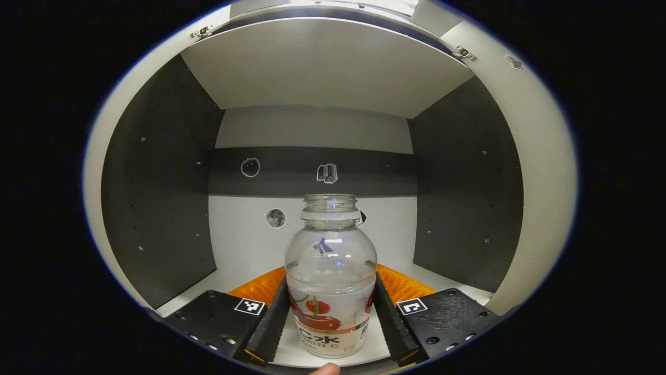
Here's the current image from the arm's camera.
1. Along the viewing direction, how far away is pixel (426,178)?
Approximately 0.337 m
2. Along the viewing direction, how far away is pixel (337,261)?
Approximately 0.083 m
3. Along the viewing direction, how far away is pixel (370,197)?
Approximately 0.343 m
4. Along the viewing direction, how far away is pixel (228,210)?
Approximately 0.282 m
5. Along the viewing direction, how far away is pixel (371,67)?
Approximately 0.198 m
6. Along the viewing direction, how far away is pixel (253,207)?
Approximately 0.294 m
